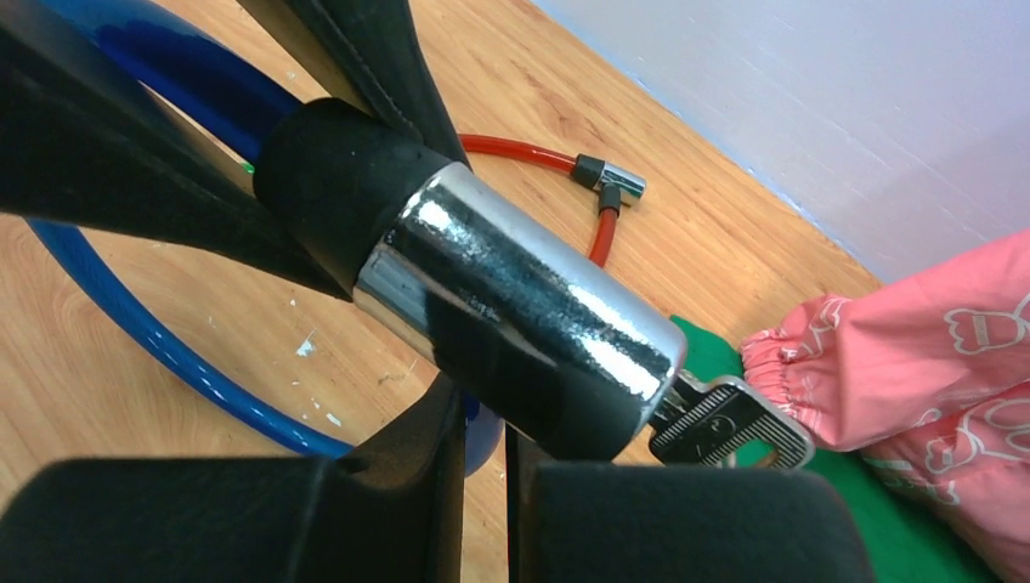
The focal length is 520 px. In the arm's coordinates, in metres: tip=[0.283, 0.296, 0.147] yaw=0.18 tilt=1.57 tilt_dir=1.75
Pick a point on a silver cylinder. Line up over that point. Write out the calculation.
Silver cylinder: at (509, 310)
Where the gripper would land: (396, 499)
Gap right in the image ~ -0.019 m (measured in the arm's xy plane; from this camera angle, the point appears right of the landing spot)
Gap up in the image ~ -0.035 m (measured in the arm's xy plane; from this camera angle, the point appears above the landing spot)
Image right, in the arm's axes = (cos(yaw), sin(yaw)) = (cos(0.18), sin(0.18)) = (0.984, 0.179)
Image up, in the arm's axes = (-sin(yaw), cos(yaw)) = (-0.179, 0.984)
Move = gap right * image right + gap up * image up = -0.019 * (0.984, 0.179) + (-0.035) * (-0.179, 0.984) = (-0.012, -0.038) m
Goal = tip + move = (0.283, 0.296) + (-0.012, -0.038) = (0.271, 0.258) m
Length of the move = sqrt((-0.012)**2 + (-0.038)**2) = 0.040 m
Lined up before moving (within 0.02 m)? 0.040 >= 0.02, so no
